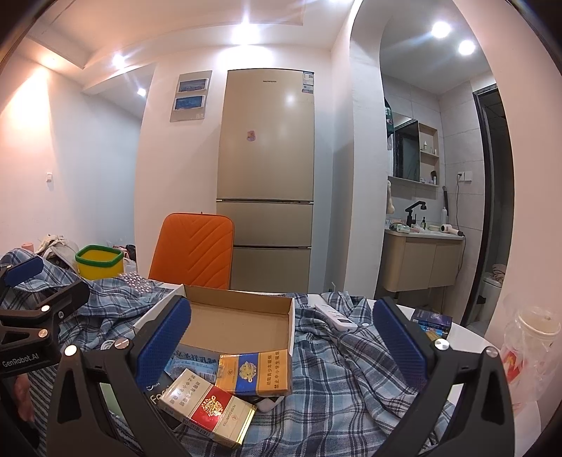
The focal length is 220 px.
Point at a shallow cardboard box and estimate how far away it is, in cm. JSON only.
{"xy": [229, 321], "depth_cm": 38.1}
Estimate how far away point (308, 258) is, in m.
1.194
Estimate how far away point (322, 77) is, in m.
1.506
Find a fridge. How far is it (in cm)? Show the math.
Location: (266, 146)
Opposite edges: (217, 178), (313, 181)
Size in pixels = sqrt((313 - 217)^2 + (181 - 178)^2) = 96 px
Actual size ≈ 51.5 cm
Depth = focal length * actual size / size in pixels = 220 * 51.5 / 96 = 118.0 cm
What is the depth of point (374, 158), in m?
1.197
